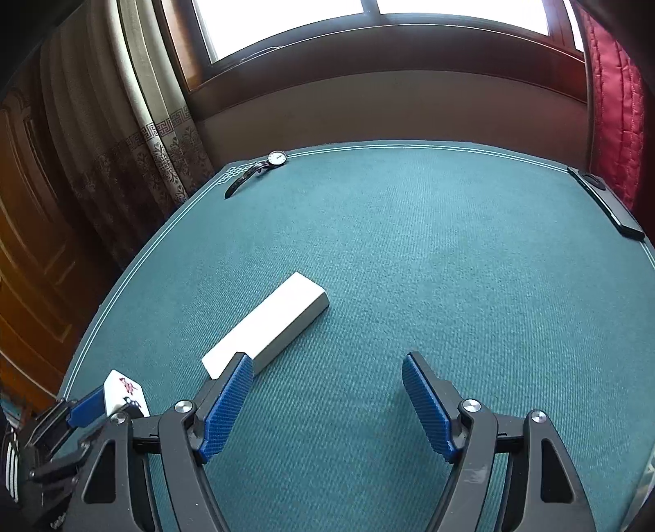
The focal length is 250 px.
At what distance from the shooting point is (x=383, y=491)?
0.090 metres

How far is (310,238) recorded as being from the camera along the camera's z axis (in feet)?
0.726

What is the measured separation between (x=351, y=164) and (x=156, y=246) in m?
0.305

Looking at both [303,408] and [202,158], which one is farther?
[202,158]

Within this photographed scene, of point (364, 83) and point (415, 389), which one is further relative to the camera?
point (364, 83)

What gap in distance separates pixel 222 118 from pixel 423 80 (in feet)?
1.763

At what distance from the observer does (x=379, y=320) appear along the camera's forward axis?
154 mm

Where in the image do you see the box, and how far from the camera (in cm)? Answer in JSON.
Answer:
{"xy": [268, 324], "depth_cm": 15.0}

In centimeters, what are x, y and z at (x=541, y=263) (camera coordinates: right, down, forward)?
(16.9, -2.0, 14.7)

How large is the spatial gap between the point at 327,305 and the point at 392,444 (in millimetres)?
97

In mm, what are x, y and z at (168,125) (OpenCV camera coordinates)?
(-468, -475, 511)

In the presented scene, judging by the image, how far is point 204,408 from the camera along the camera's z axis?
0.072 meters

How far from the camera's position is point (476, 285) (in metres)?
0.151

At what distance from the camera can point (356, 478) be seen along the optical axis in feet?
0.321

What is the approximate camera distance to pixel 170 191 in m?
0.615

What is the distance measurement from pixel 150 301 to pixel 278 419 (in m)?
0.202

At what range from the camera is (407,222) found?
8.14 inches

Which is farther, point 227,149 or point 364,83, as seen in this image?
point 227,149
